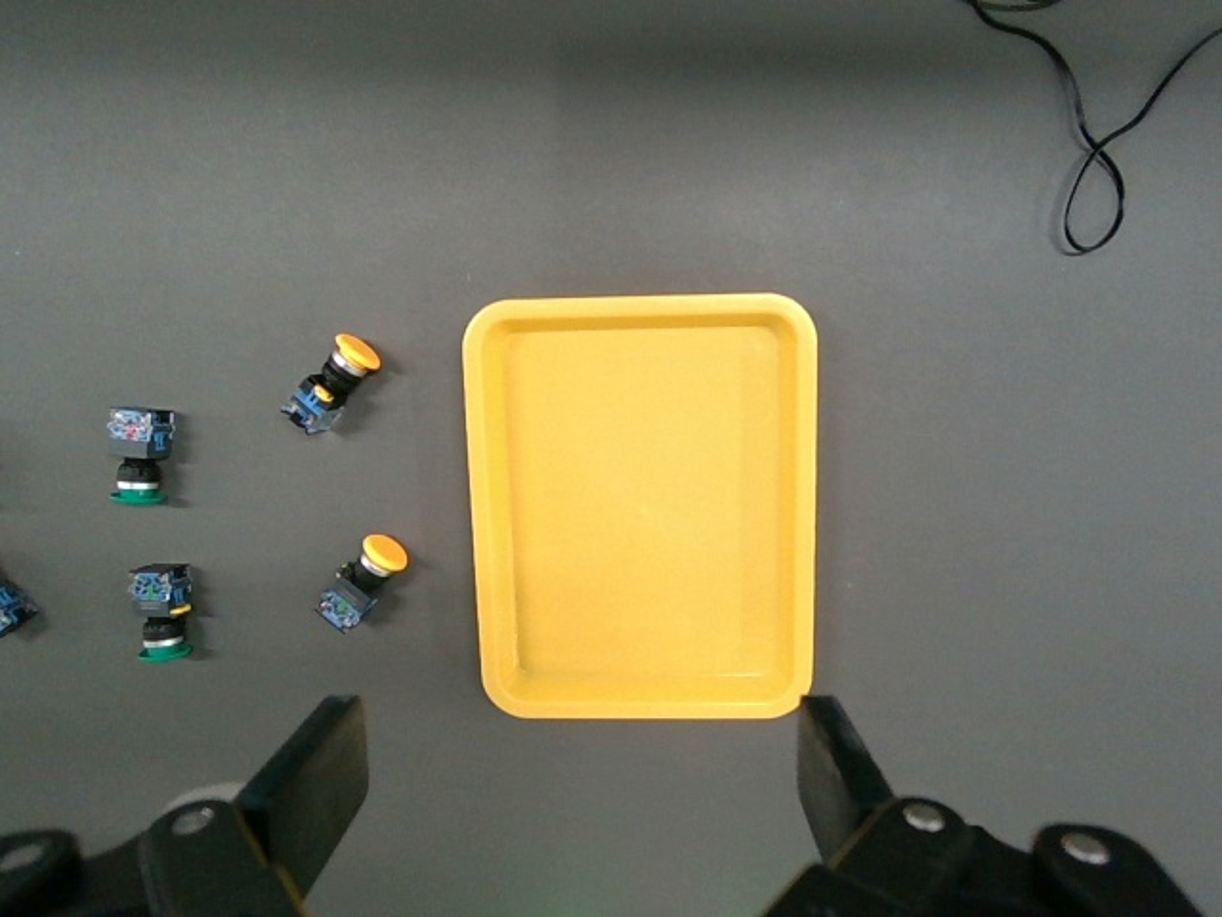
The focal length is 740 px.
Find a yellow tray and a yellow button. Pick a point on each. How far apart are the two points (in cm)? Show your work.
Yellow tray: at (642, 425), depth ≈ 58.9 cm
Yellow button: at (388, 554), depth ≈ 60.0 cm
Gap in the image plane ≈ 23.1 cm
Depth gap = 60.0 − 58.9 = 1.1 cm
Straight-line distance = √(gap in the image plane² + depth gap²) = √(23.1² + 1.1²) = 23.1 cm
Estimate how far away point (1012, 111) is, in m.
0.54
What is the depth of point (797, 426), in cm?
55.8
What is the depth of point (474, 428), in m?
0.57
